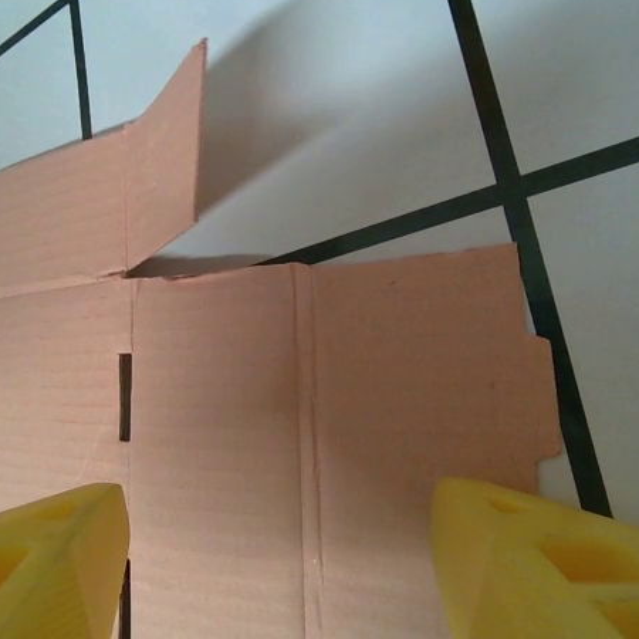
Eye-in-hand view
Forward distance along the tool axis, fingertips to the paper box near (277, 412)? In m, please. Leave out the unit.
0.024
